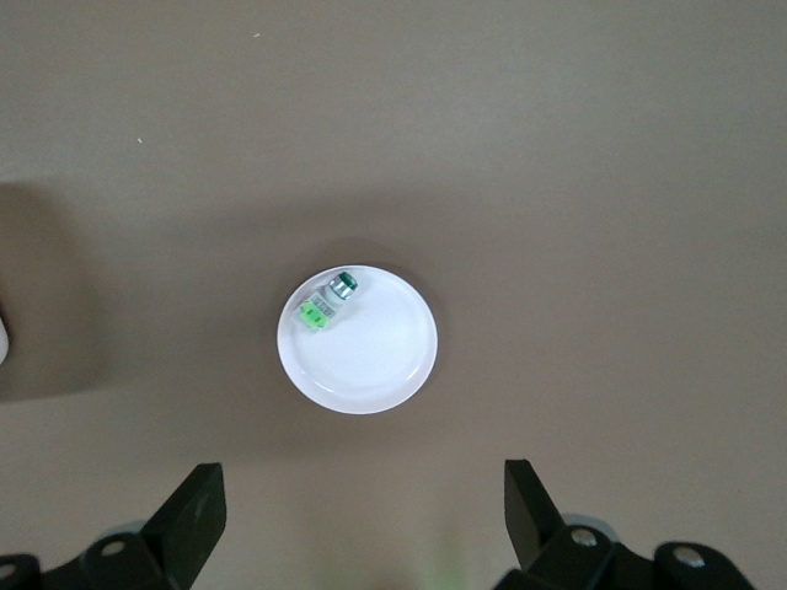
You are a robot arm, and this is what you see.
Question: Does the white plate at (362, 365) lie closer than 20 cm to the tips of the claw? Answer yes or no.
Answer: no

